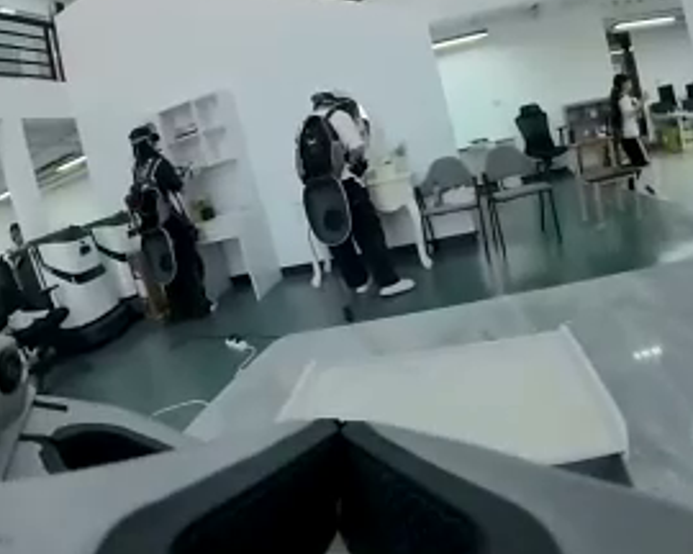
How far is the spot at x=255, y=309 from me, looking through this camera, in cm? Approx. 309cm
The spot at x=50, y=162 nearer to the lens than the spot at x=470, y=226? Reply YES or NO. NO
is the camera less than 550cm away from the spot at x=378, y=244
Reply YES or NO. YES
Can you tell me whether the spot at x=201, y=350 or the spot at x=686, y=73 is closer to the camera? The spot at x=201, y=350
